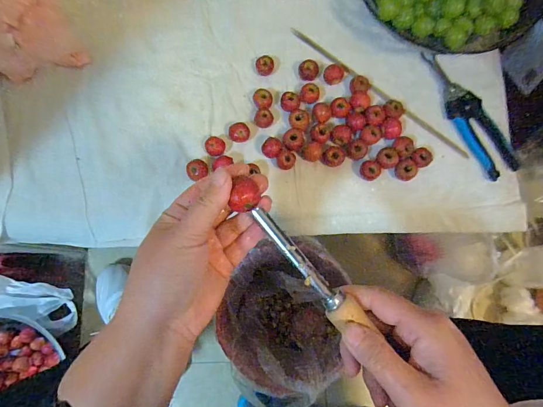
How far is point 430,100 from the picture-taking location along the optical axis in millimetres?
443

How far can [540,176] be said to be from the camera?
534 mm

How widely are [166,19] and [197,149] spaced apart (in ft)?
0.647

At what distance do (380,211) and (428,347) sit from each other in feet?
0.796

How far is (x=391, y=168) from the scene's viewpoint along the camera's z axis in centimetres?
42.5

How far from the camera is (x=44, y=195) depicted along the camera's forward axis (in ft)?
1.386

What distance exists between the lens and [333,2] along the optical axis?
1.541ft

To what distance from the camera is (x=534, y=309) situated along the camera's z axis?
0.651 metres

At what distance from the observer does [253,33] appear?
0.470 m

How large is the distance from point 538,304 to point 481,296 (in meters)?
0.104

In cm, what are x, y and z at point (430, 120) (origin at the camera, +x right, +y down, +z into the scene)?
(20.7, -10.8, 43.9)

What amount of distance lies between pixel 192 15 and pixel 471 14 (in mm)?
371

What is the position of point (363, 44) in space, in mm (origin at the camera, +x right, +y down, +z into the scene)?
(126, -219, 463)

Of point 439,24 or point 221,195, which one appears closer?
point 221,195

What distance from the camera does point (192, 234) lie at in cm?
22.6

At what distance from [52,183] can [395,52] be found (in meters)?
0.480

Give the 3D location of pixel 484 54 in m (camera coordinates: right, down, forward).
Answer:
(0.274, -0.193, 0.435)

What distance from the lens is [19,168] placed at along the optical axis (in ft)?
1.398

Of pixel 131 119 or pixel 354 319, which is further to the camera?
pixel 131 119

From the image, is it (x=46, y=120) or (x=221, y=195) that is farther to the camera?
(x=46, y=120)

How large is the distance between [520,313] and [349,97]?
570mm
